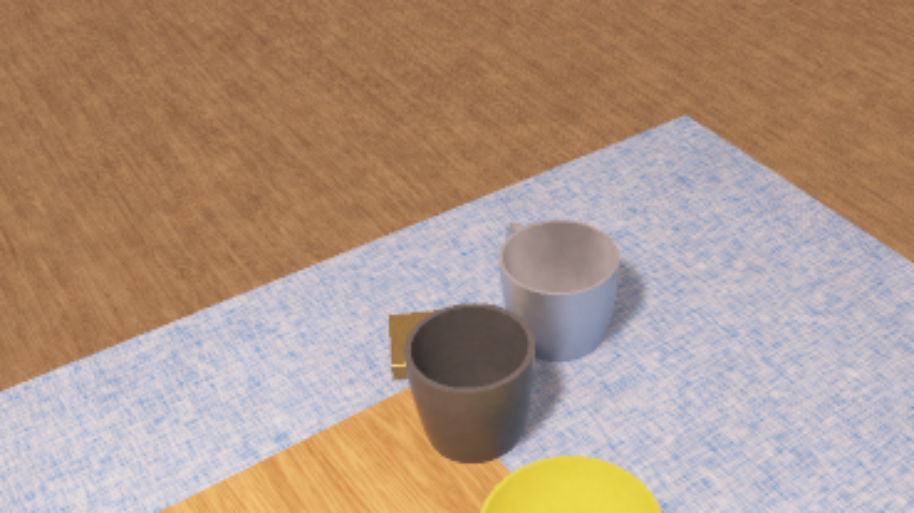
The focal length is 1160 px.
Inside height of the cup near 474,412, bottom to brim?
3 inches.
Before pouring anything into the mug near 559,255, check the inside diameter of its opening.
4 inches.
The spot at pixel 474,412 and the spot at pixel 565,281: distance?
8 inches.
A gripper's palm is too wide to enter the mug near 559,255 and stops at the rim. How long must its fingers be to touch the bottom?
3 inches.
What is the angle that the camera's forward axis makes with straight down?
52°.
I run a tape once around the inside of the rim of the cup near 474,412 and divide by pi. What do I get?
3 inches.
